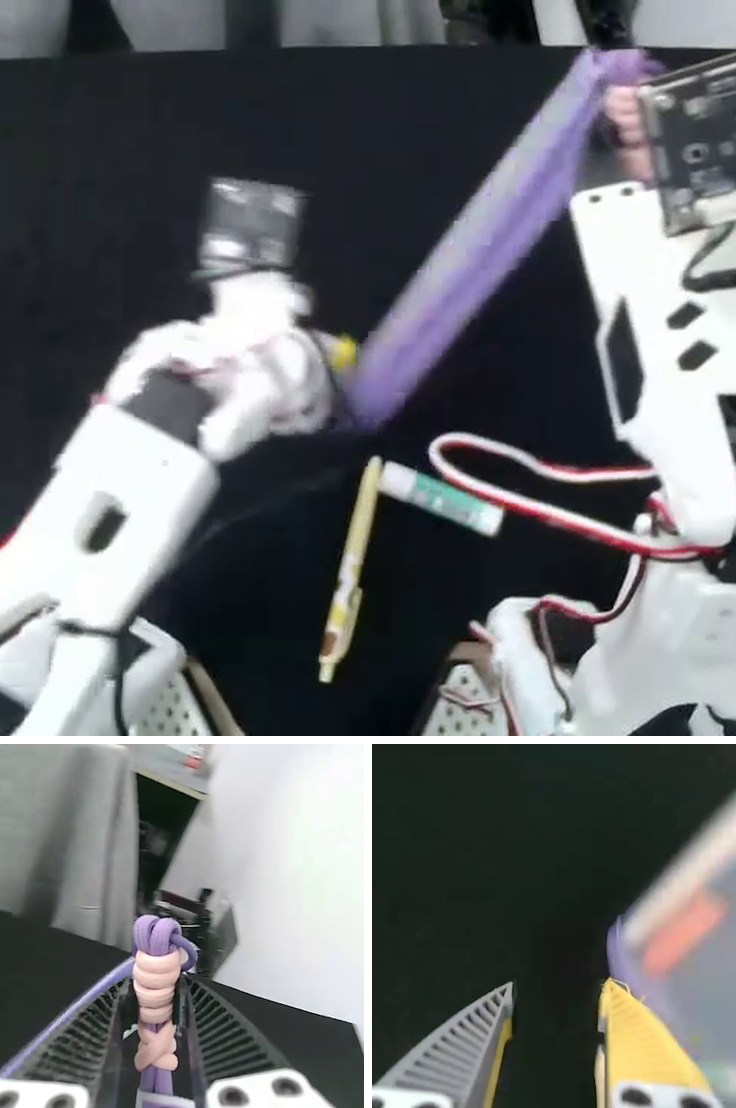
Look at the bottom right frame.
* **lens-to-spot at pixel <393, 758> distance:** 0.25 m
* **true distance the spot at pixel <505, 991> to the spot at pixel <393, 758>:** 0.22 m
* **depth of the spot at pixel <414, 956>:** 0.22 m
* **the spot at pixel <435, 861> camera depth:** 0.24 m
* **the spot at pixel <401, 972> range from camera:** 0.21 m
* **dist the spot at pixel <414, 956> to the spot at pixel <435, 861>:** 0.07 m
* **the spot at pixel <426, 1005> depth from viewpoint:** 0.21 m
